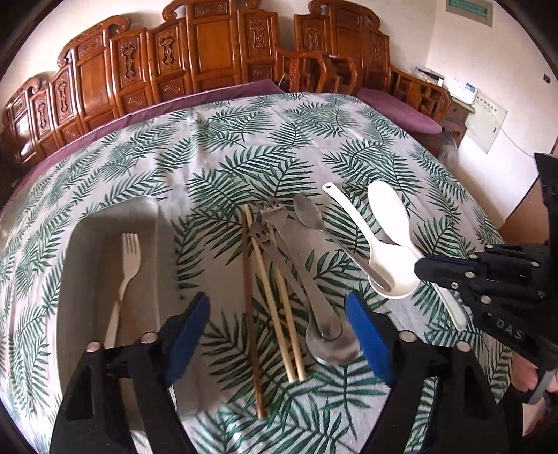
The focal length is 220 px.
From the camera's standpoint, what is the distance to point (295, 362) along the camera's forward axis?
0.154 metres

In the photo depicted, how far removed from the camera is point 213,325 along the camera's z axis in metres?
0.171

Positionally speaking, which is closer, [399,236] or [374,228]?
[399,236]

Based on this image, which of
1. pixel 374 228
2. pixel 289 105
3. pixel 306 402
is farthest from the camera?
pixel 289 105

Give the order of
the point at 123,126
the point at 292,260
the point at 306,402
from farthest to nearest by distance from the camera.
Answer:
the point at 123,126, the point at 292,260, the point at 306,402

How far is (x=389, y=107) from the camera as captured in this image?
2.605ft

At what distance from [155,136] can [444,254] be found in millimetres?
561

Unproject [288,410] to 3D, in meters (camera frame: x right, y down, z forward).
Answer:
(0.008, 0.138, 0.131)

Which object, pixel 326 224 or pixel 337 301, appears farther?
pixel 326 224

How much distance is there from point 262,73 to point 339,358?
50.11 inches

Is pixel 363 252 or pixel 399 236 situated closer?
pixel 399 236

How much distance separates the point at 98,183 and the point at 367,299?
45.9 centimetres

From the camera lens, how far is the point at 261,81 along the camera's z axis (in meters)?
0.932

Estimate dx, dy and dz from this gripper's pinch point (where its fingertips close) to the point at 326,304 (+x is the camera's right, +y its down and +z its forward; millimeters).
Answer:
(42, 23, 49)

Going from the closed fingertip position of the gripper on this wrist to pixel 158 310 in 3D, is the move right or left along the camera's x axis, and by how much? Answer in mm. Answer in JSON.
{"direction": "left", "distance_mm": 80}

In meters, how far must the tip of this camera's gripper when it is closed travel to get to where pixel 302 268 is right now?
0.074

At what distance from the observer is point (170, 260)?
0.185 metres

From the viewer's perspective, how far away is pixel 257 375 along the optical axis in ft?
0.484

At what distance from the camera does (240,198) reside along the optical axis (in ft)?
0.857

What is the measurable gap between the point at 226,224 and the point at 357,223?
0.145 meters

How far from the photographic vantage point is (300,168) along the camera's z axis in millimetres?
300

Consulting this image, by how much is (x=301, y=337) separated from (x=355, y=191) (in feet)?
0.667

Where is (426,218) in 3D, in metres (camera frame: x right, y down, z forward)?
(0.215, -0.028, 0.259)

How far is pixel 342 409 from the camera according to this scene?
0.426 ft

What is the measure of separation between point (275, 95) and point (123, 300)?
58.2cm

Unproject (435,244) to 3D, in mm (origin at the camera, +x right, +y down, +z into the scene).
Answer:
(210, 10, 232)

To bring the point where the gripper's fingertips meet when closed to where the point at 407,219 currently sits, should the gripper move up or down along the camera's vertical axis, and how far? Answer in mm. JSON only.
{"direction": "up", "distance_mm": 50}
